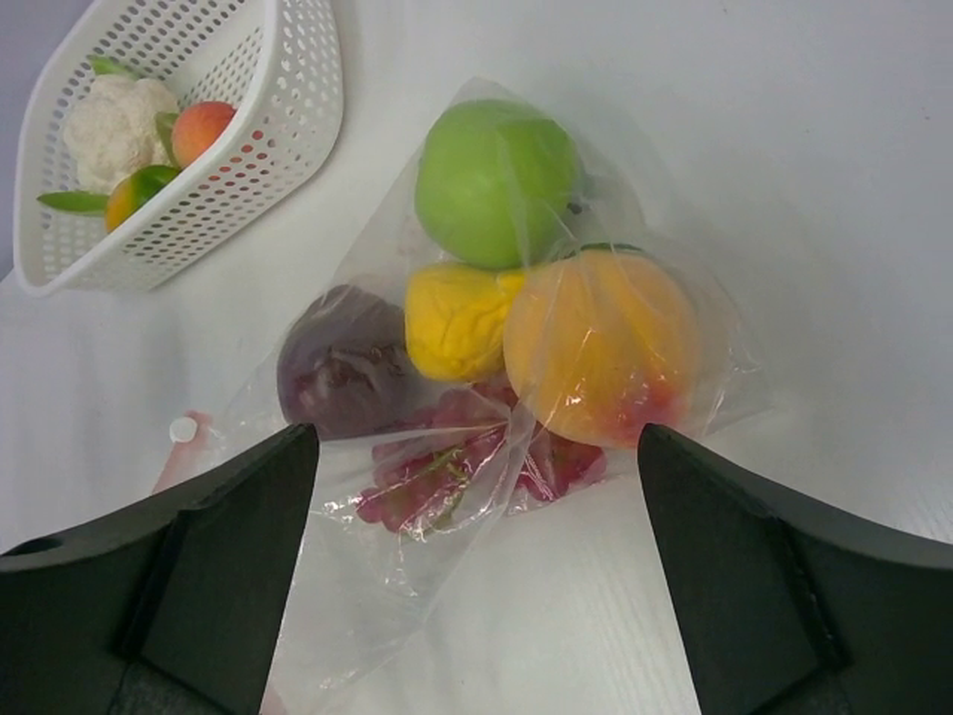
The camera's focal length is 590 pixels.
Do you know how wide the mango located at (600, 335) is, in centimetres? Leave out the unit. 7.6
For the green apple, is its width over 20 centimetres? True or false? false
Tell me: the mango located at (600, 335) or the peach located at (200, 125), which is nearer the camera? mango
In the actual world, the peach located at (200, 125) is how far from the mango located at (600, 335), in centimetres? Leave out the unit. 35.3
What distance separates the green apple from the camera, in centimetres? Leave out the unit. 24.9
